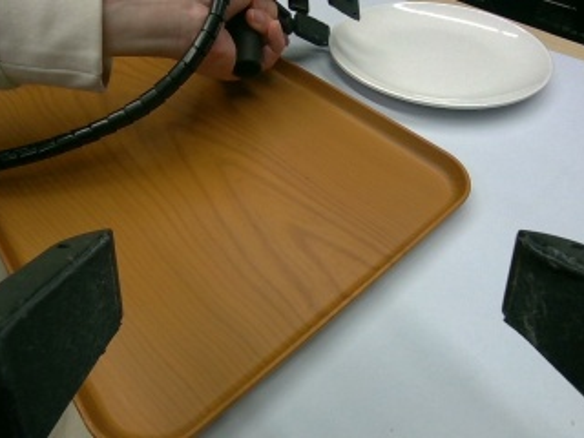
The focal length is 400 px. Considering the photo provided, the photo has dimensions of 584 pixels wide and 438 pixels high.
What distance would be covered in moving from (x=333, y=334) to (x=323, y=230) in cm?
6.7

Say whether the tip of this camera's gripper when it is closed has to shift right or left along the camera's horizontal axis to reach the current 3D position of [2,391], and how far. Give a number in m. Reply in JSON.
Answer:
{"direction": "left", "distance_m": 0.046}

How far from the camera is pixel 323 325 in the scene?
200mm

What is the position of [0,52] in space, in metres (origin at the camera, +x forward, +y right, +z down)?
(0.239, -0.183, -0.105)

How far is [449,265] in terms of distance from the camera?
0.23 meters

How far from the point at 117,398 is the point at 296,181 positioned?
16.6cm

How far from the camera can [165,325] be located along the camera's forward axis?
20.3 cm

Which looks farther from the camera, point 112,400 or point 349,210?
point 349,210

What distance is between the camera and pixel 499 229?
0.830 ft

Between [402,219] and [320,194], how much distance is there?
55 mm

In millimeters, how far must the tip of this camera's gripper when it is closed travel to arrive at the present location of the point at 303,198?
152

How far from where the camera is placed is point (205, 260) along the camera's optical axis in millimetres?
230

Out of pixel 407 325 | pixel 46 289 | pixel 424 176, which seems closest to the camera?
pixel 46 289

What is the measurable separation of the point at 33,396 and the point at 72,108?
1.062ft

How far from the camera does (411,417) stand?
7.13 inches

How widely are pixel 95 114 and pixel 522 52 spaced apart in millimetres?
390

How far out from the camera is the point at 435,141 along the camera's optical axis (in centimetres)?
30.9

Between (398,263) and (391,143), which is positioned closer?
(398,263)

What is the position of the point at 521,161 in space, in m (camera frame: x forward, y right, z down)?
(0.296, 0.168, -0.042)

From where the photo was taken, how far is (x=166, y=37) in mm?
262

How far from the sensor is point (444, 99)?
327mm

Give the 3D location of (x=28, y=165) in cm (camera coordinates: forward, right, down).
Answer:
(27.8, -19.1, -3.9)

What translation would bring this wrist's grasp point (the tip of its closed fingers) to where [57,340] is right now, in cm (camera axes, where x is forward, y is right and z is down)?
(-4.7, -4.4, 1.2)

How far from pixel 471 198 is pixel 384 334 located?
4.79 inches

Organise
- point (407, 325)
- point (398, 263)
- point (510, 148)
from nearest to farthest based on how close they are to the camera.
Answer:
point (407, 325) < point (398, 263) < point (510, 148)

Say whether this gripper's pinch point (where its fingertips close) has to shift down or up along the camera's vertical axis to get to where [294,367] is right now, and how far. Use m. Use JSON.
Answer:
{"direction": "down", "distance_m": 0.064}
